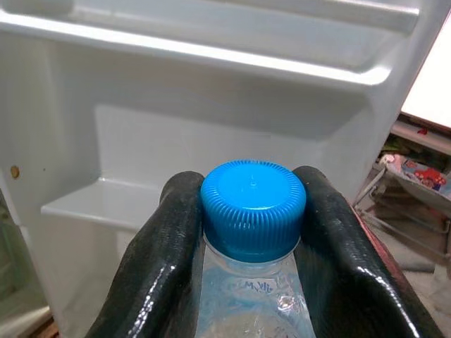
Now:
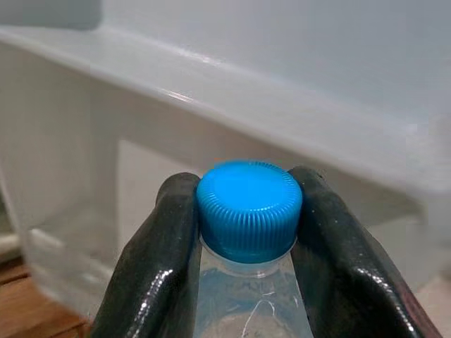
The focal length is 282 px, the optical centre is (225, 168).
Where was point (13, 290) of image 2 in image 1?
out of view
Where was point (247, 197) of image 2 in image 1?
moved
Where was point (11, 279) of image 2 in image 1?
out of view
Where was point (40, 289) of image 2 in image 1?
out of view
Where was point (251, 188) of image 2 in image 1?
moved
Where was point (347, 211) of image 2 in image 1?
on the gripper
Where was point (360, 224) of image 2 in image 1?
on the gripper
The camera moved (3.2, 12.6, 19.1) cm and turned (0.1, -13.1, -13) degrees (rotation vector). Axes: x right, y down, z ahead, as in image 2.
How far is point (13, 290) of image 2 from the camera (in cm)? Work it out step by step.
Match in image 1: out of view, so can't triangulate
Estimated depth ≈ 47.9 cm
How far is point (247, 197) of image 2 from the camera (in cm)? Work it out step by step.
Match in image 1: it moved, so can't triangulate
Estimated depth ≈ 7.5 cm
